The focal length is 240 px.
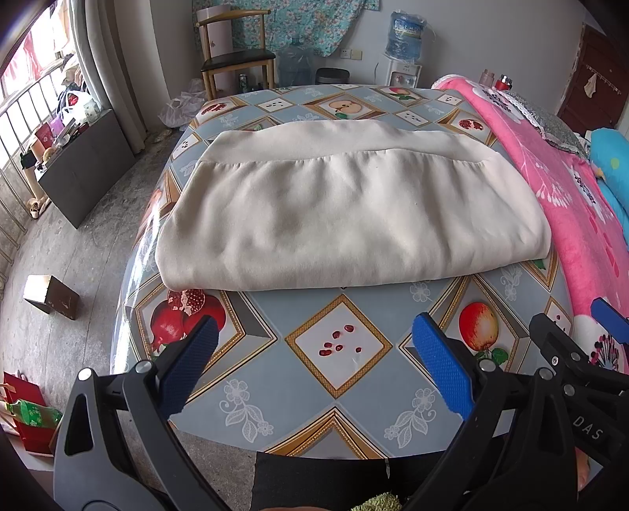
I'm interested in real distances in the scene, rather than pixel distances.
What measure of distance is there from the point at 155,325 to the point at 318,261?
0.569 ft

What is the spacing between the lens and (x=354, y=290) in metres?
0.221

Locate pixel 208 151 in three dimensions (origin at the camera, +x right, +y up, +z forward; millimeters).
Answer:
(-146, 135, 288)

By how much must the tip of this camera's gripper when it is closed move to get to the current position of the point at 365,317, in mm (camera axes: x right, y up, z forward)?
(44, -25, 76)

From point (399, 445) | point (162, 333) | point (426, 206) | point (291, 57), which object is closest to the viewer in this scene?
point (399, 445)

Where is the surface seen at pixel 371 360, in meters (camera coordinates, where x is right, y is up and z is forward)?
(0.047, -0.093, 0.185)

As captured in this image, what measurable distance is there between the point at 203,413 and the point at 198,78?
1.919 meters

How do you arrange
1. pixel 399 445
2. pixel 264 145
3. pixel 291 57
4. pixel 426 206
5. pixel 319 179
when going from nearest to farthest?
pixel 399 445, pixel 426 206, pixel 319 179, pixel 264 145, pixel 291 57

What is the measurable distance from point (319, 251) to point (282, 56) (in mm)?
1736

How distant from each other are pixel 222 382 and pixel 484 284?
28.5 centimetres

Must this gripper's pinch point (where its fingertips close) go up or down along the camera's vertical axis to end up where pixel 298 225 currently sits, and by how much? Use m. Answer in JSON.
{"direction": "up", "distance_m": 0.058}

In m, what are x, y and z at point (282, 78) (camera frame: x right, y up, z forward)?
(-0.246, 1.256, 1.431)

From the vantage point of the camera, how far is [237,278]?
195 millimetres

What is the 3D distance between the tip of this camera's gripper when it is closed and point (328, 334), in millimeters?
77

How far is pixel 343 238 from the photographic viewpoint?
0.218 m

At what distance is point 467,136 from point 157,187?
54.4 centimetres

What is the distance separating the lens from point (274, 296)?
0.215 m

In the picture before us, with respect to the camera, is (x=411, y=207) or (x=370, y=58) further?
(x=370, y=58)

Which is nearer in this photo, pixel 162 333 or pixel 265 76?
pixel 162 333

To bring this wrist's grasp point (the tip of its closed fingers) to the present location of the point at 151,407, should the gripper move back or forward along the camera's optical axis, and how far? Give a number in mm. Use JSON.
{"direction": "back", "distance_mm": 86}

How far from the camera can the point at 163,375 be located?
6.0 cm

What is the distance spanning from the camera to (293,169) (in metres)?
0.270

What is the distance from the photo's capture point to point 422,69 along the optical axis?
137.7cm

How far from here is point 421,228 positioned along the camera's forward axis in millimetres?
212

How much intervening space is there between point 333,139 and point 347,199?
0.103 metres

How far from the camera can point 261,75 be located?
1432 mm

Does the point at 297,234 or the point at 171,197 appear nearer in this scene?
the point at 297,234
